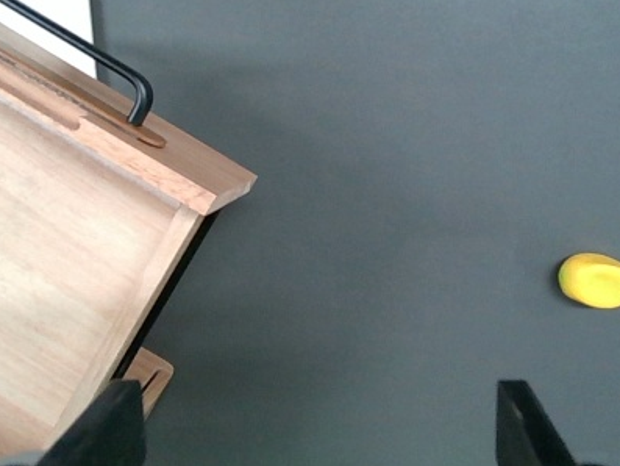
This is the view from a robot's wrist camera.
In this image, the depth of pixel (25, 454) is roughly 49.3 cm.
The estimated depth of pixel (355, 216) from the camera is 66.6 cm.
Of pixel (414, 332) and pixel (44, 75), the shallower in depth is pixel (44, 75).
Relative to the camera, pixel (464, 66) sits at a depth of 62.0 cm.
